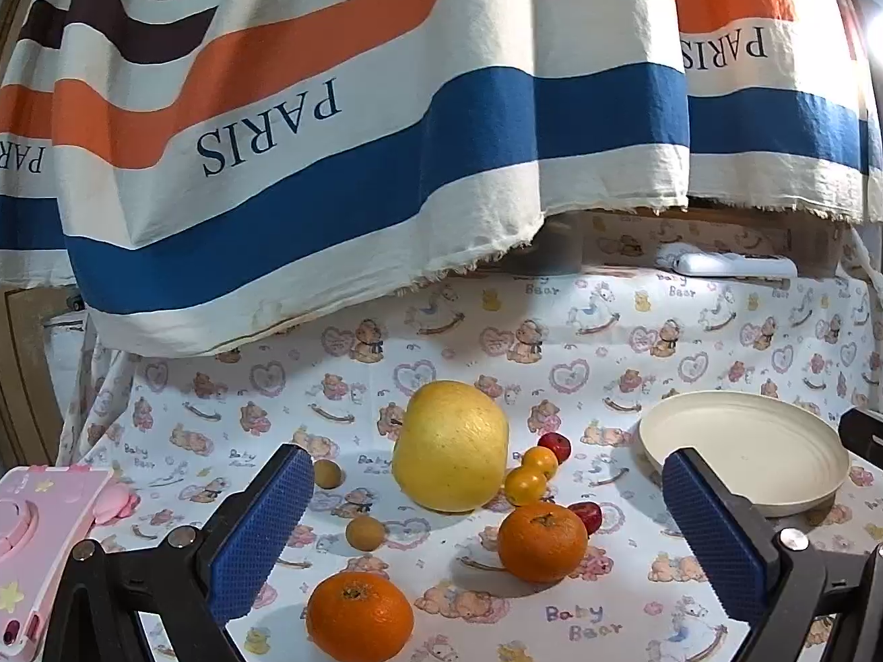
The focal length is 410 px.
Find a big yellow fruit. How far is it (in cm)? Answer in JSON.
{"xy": [451, 451], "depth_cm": 23.6}
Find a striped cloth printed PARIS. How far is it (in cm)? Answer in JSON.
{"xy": [271, 105], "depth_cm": 25.7}
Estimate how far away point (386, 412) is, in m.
0.345
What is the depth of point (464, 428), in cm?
24.2
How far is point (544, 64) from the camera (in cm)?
26.8
